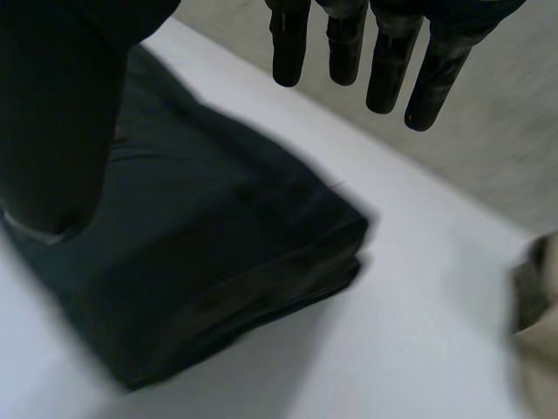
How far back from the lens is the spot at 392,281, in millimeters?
307 mm.

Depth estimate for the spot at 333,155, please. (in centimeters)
50.1 cm.

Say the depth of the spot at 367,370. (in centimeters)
21.6 cm.

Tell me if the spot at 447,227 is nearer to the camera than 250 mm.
Nope.

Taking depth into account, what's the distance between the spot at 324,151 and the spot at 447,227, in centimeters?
19.9 cm.

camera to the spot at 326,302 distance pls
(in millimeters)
250 mm.

